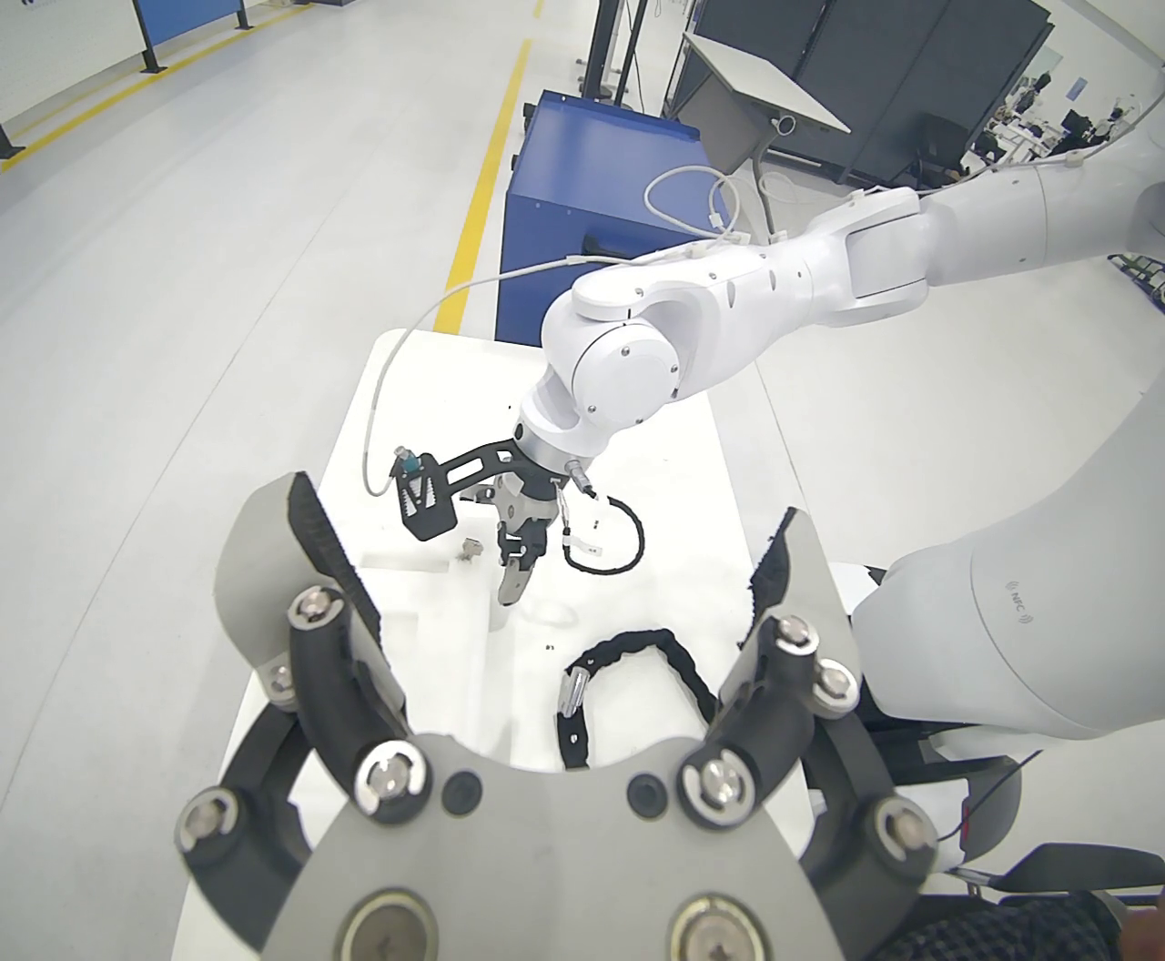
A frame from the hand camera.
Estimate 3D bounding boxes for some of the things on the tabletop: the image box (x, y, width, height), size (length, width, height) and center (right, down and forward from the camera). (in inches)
- small metal part: [558, 666, 32, 52]; [1.8, 0.9, 1.5]; [-0.5, 8.9, 17.9] in

